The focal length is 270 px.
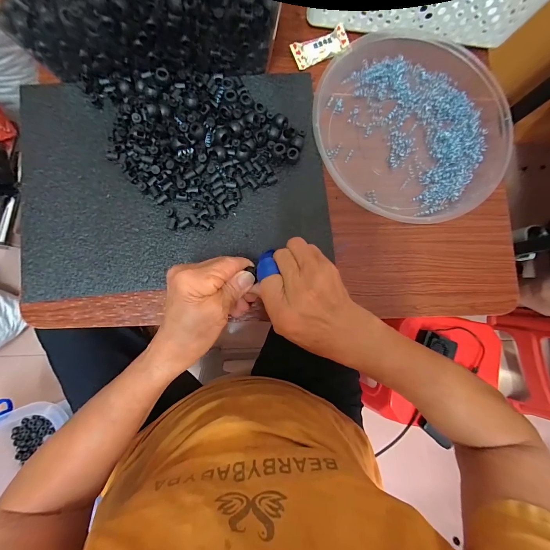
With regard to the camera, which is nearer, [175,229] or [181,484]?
[181,484]

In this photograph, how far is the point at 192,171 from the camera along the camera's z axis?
0.301 m

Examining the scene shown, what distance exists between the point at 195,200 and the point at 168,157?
0.051 metres

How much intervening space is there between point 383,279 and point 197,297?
0.733ft

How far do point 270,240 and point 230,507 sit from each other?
244 mm

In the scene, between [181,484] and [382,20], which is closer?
[181,484]

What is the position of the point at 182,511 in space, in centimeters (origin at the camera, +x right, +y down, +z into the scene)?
(-7.2, 18.4, 20.9)

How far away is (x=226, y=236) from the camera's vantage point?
0.993 ft

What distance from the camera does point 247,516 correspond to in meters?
0.207

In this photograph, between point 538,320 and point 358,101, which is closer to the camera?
point 358,101

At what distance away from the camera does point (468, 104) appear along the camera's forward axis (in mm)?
344

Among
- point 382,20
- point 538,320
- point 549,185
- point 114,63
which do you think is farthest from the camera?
point 549,185

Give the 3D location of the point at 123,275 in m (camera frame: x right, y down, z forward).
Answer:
(-0.164, 0.000, 0.290)

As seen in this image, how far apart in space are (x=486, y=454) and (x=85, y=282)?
43.0 centimetres

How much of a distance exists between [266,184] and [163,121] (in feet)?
0.417

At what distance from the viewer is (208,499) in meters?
0.216

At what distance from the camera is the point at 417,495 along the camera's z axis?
559 millimetres

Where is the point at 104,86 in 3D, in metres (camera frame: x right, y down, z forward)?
(-0.194, -0.215, 0.306)

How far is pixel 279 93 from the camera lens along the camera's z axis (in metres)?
0.326

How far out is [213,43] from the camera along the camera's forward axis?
0.286 meters

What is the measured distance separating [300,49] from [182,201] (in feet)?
0.808

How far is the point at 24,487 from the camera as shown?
0.730 feet

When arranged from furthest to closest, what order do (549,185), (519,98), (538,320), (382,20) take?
(549,185) > (538,320) > (519,98) > (382,20)
